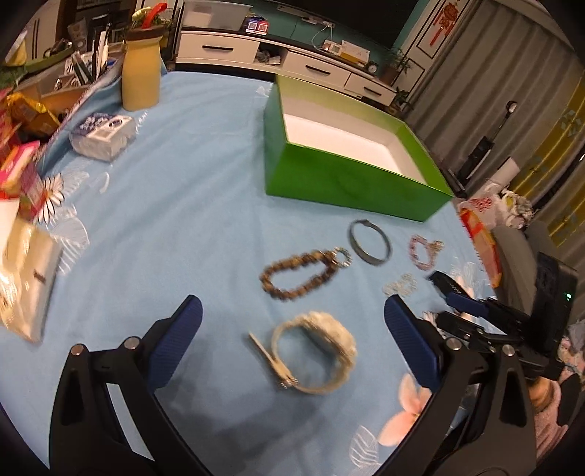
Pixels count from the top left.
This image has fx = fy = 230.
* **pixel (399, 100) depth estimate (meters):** 2.10
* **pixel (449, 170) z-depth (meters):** 1.74
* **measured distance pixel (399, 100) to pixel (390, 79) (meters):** 0.36
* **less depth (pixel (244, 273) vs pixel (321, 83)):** pixel (244, 273)
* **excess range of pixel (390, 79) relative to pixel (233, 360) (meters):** 1.68
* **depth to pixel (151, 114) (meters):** 0.26
